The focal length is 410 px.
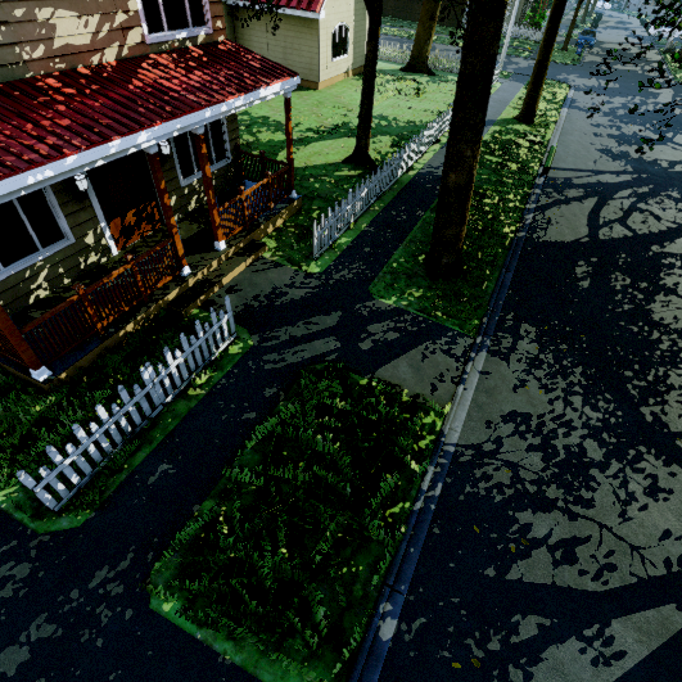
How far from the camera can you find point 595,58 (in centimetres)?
3490

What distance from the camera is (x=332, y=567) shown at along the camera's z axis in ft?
18.5

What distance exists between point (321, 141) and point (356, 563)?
15174 mm

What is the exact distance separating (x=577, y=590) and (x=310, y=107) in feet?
67.5

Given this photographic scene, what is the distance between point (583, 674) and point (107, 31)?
40.8ft

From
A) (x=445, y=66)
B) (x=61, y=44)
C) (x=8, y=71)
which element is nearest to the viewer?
(x=8, y=71)

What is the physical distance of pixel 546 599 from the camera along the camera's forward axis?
5.42 m

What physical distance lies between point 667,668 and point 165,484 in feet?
23.0

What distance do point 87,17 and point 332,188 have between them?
7339 mm

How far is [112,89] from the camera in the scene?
729cm

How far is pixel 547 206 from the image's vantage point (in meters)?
13.7

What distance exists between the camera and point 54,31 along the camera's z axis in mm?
6992

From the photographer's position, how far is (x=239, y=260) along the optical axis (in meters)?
9.96

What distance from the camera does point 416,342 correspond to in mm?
8695

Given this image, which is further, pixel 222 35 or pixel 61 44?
pixel 222 35

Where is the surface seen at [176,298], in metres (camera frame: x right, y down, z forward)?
(-3.44, -0.90, 8.88)

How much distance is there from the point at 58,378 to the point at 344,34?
2314cm

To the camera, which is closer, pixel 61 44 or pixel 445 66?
pixel 61 44

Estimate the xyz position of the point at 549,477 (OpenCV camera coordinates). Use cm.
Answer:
(346, 225, 666)

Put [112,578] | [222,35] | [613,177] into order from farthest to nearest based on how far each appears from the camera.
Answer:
[613,177]
[222,35]
[112,578]

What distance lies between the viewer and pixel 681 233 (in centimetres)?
1281

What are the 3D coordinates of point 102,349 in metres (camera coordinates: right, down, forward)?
(-4.29, 0.15, 7.70)

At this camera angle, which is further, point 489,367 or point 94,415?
point 489,367
